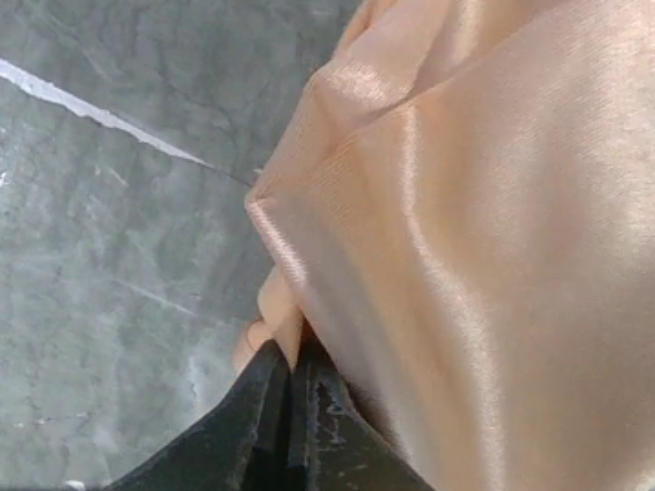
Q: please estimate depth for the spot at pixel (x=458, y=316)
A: The spot at pixel (x=458, y=316) has a depth from the camera of 133mm.
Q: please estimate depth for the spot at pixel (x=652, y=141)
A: The spot at pixel (x=652, y=141) has a depth from the camera of 126mm.
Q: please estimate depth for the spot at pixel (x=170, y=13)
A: The spot at pixel (x=170, y=13) has a depth from the camera of 163mm.
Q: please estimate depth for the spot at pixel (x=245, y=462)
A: The spot at pixel (x=245, y=462) has a depth from the camera of 88mm.
